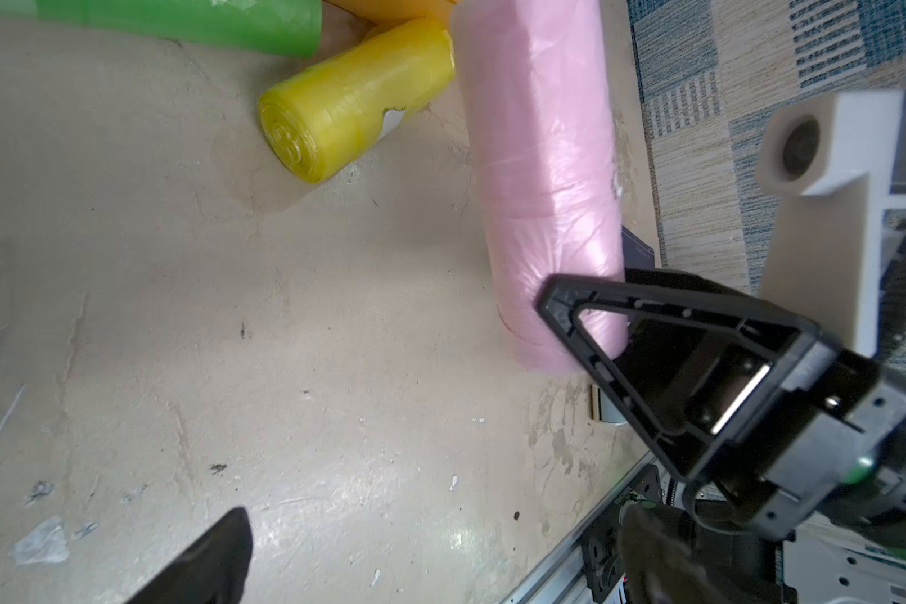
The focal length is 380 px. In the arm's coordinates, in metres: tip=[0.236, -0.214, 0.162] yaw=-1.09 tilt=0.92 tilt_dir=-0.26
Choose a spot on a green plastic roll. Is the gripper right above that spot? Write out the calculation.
Green plastic roll: pixel (262, 16)
Where the gripper would land: (261, 442)
Offset right in the image ≈ -0.025 m
Offset up in the image ≈ 0.196 m
Image right, in the arm's axes = (cos(yaw), sin(yaw)) = (cos(-1.09), sin(-1.09)) = (0.462, -0.887)
Image up, in the arm's axes = (-sin(yaw), cos(yaw)) = (0.887, 0.462)
Move = offset right × image right + offset up × image up = -0.025 × (0.462, -0.887) + 0.196 × (0.887, 0.462) = (0.162, 0.113) m
Goal = tip + move = (0.236, -0.214) + (0.162, 0.113) = (0.398, -0.101) m
Distance to move = √(0.162² + 0.113²) = 0.198 m
Lined up (within 0.02 m)? 0.198 ≥ 0.02, so no
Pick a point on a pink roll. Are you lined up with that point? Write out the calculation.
Pink roll: pixel (525, 25)
Where the gripper would land: (261, 442)
Offset right in the image ≈ 0.030 m
Offset up in the image ≈ 0.144 m
Image right, in the arm's axes = (cos(yaw), sin(yaw)) = (cos(-1.09), sin(-1.09)) = (0.462, -0.887)
Image up, in the arm's axes = (-sin(yaw), cos(yaw)) = (0.887, 0.462)
Move = offset right × image right + offset up × image up = 0.030 × (0.462, -0.887) + 0.144 × (0.887, 0.462) = (0.142, 0.040) m
Goal = tip + move = (0.236, -0.214) + (0.142, 0.040) = (0.378, -0.174) m
Distance to move = √(0.142² + 0.040²) = 0.148 m
Lined up (within 0.02 m)? 0.148 ≥ 0.02, so no
